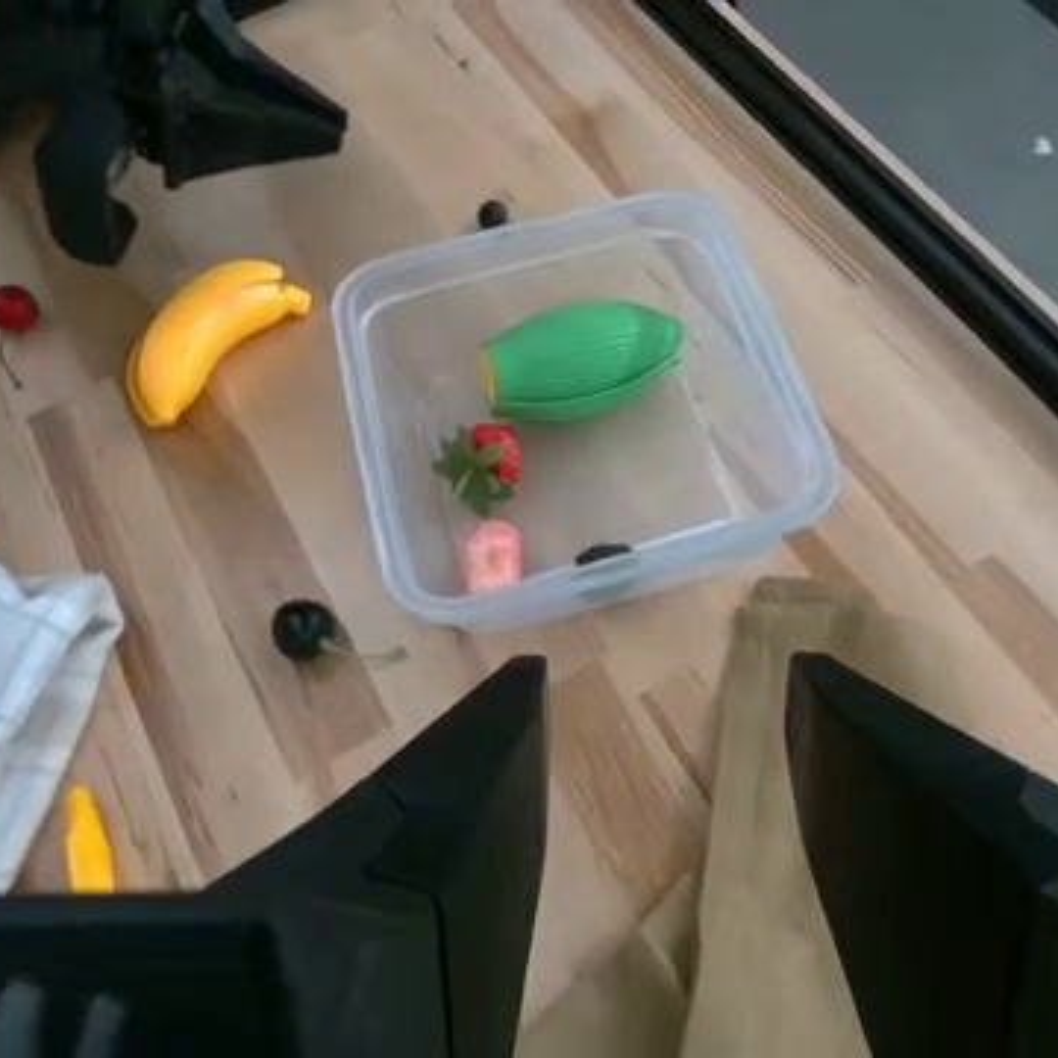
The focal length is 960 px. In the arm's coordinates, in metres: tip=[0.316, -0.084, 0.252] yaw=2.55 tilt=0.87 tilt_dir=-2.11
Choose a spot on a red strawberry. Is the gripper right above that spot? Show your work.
Red strawberry: pixel (495, 436)
Spot straight below the gripper: (667, 942)
Offset right in the picture ≈ -0.064 m
Offset up in the picture ≈ 0.191 m
Picture right, in the arm's axes = (cos(yaw), sin(yaw)) = (cos(2.55), sin(2.55)) = (-0.830, 0.558)
Picture up, in the arm's axes = (-sin(yaw), cos(yaw)) = (-0.558, -0.830)
Move = offset right · picture right + offset up · picture up = -0.064 · (-0.830, 0.558) + 0.191 · (-0.558, -0.830) = (-0.053, -0.194) m
Target = tip + move = (0.316, -0.084) + (-0.053, -0.194) = (0.263, -0.278) m
Distance to move = √((-0.053)² + (-0.194)²) = 0.201 m
Lined up (within 0.02 m)? 0.201 ≥ 0.02, so no
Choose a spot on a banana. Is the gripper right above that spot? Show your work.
Banana: pixel (233, 304)
Spot straight below the gripper: (667, 942)
Offset right in the picture ≈ -0.193 m
Offset up in the picture ≈ 0.274 m
Picture right, in the arm's axes = (cos(yaw), sin(yaw)) = (cos(2.55), sin(2.55)) = (-0.830, 0.558)
Picture up, in the arm's axes = (-sin(yaw), cos(yaw)) = (-0.558, -0.830)
Move = offset right · picture right + offset up · picture up = -0.193 · (-0.830, 0.558) + 0.274 · (-0.558, -0.830) = (0.007, -0.335) m
Target = tip + move = (0.316, -0.084) + (0.007, -0.335) = (0.323, -0.419) m
Distance to move = √(0.007² + (-0.335)²) = 0.335 m
Lined up (within 0.02 m)? 0.335 ≥ 0.02, so no
